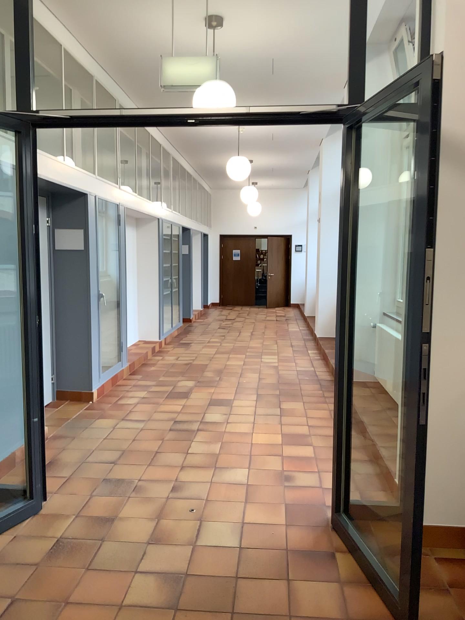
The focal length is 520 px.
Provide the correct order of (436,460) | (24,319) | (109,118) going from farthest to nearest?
(24,319), (109,118), (436,460)

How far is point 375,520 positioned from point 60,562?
5.53 feet

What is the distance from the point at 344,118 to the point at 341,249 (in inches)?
26.5

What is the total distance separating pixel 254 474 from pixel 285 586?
1217 mm

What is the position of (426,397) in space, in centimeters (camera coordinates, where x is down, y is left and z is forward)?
(38, -79, 210)

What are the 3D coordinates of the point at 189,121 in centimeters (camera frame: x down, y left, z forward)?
(-105, 24, 296)

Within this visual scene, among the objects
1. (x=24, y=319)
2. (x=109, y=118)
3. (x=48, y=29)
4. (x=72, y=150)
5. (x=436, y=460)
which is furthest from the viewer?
(x=72, y=150)

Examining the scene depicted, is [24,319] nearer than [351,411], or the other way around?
[24,319]

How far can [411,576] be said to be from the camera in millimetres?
2084

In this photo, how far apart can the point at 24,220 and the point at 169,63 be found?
128 centimetres

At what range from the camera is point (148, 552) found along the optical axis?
2.68m

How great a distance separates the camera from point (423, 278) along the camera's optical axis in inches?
77.5

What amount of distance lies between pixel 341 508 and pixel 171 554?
3.21 ft

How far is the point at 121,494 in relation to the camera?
3.31 m

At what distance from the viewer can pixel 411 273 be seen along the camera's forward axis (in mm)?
1982

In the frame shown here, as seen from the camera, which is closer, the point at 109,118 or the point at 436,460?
the point at 436,460

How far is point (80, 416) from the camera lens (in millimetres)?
4824

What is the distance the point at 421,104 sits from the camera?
6.57 feet

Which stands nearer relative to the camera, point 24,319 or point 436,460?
point 436,460

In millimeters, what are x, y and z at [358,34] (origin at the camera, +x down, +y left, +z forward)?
(-1469, -692, 2814)

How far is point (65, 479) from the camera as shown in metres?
3.50

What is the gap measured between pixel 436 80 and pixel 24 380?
10.3 ft

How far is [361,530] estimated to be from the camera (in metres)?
2.79
